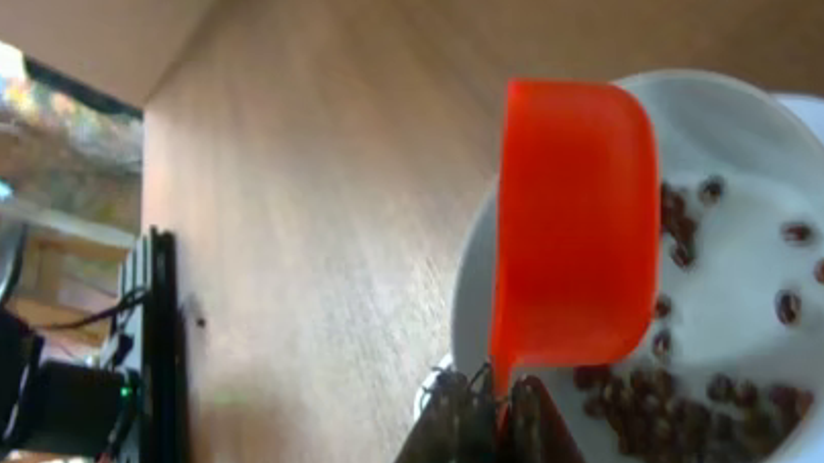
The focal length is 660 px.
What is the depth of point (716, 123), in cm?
18.9
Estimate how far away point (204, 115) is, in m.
0.722
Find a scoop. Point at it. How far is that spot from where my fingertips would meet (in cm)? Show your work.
Where the fingertips would meet: pixel (500, 409), depth: about 9.5 cm
Scoop: pixel (578, 170), depth: about 9.6 cm
Forward = object depth - fingertip depth = 9.6 - 9.5 = 0.1 cm
Right of the fingertips: about 1.1 cm
Down from the fingertips: about -3.4 cm
Distance = sqrt(forward^2 + right^2 + down^2) = sqrt(0.1^2 + 1.1^2 + (-3.4)^2) = 3.6 cm
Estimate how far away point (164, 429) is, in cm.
47.4
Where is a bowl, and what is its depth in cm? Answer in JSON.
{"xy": [733, 137], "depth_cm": 19.0}
